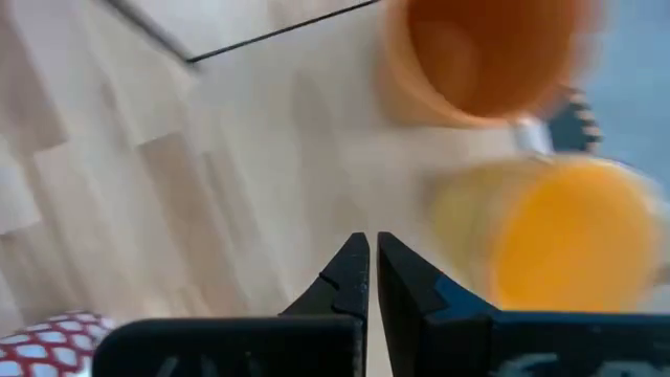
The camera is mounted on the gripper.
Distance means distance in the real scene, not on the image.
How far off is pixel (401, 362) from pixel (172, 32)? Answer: 27.5 cm
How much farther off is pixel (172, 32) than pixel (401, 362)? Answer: 17.7 cm
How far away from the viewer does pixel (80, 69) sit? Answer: 24.9 cm
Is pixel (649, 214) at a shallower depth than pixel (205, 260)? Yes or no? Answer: yes
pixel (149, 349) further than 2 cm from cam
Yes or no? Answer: yes
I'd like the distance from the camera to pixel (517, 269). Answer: 14.3 cm
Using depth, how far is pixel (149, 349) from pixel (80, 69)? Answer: 29.5 cm
